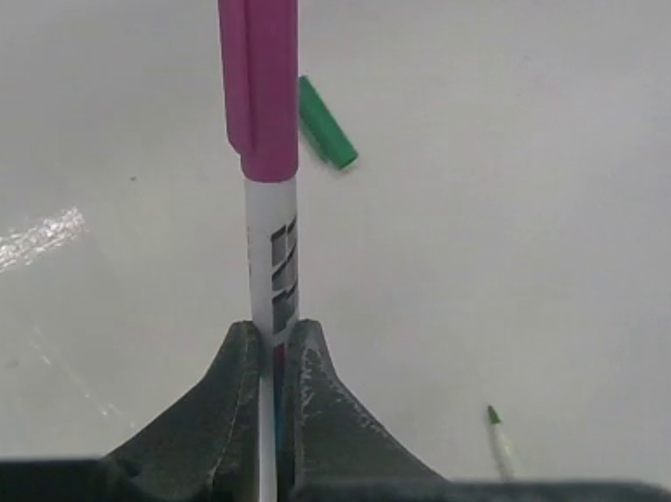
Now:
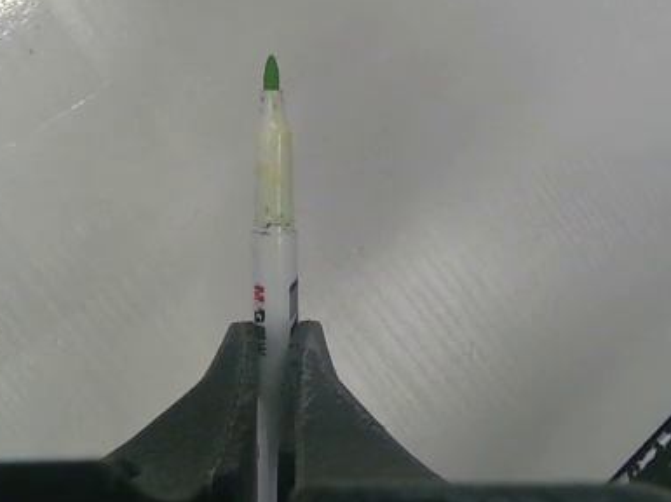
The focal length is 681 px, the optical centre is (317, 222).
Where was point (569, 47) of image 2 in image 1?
[617, 435]
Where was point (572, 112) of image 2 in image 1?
hidden
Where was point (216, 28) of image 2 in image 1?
hidden
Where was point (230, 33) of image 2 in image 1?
hidden
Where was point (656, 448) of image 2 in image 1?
out of view
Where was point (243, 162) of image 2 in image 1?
out of view
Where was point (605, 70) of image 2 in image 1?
[650, 455]
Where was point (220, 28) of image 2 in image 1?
hidden
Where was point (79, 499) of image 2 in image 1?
on the gripper
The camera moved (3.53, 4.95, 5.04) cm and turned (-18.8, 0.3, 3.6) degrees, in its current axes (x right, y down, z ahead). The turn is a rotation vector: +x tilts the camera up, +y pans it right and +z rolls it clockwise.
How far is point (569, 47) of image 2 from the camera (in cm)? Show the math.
In image 1: (617, 435)
Lens distortion: small
Without the rotation = (617, 435) rotated by (18.8, -0.3, -3.6) degrees = (606, 187)
Disparity in y = 187 − 47 = 140 px
Pixels from centre = 187 − 222 = -35 px
Depth = (focal length × move down − pixels from centre × move ahead) ÷ disparity = (681 × 4.95 − (-35) × 5.04) ÷ 140 = (3370.95 − (-176.4)) ÷ 140 = 3547.35 ÷ 140 = 25.3 cm
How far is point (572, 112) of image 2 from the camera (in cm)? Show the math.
In image 1: hidden, so can't triangulate
Estimated depth ≈ 24.7 cm
